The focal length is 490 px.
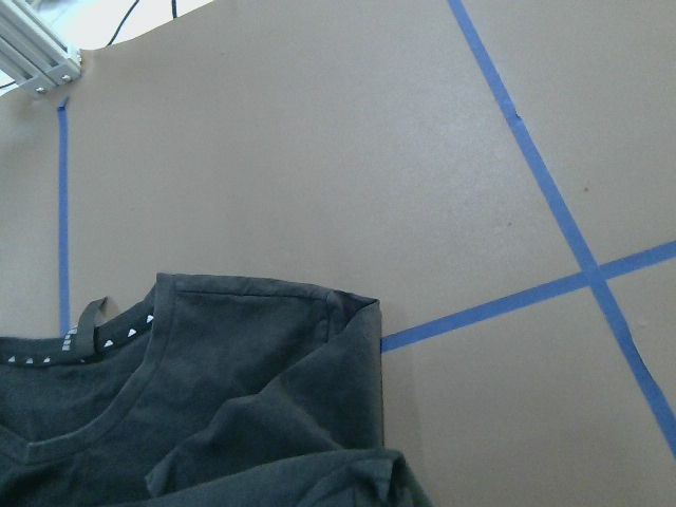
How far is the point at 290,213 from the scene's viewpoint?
1.279 feet

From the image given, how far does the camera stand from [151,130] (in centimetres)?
46.8

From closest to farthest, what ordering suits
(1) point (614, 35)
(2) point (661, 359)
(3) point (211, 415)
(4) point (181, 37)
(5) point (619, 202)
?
(2) point (661, 359) < (5) point (619, 202) < (3) point (211, 415) < (1) point (614, 35) < (4) point (181, 37)

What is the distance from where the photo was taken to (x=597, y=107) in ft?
1.146

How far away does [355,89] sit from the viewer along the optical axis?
1.369 ft

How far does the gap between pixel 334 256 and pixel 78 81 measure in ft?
1.202

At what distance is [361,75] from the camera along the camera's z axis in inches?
16.57

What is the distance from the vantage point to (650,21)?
362mm

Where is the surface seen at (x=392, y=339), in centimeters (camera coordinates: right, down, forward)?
(3.6, 5.9, 33.0)

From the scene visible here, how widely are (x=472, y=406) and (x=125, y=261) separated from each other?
30.4 cm

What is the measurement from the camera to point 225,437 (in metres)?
0.333

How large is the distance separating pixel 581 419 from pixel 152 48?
51.2cm

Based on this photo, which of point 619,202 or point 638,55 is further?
point 638,55

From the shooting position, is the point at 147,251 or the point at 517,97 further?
the point at 147,251

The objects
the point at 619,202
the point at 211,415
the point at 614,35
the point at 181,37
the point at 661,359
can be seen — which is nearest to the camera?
the point at 661,359

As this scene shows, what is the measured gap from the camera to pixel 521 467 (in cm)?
28.2

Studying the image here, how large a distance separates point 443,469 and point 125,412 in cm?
22.8

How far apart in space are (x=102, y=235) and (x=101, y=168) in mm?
74

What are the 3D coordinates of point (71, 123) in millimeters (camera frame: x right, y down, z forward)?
(-277, -134, 505)

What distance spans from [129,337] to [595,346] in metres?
0.332

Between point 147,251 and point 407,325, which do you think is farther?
point 147,251

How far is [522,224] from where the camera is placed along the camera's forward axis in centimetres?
33.4

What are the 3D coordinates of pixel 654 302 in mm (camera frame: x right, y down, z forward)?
(190, 31, 293)
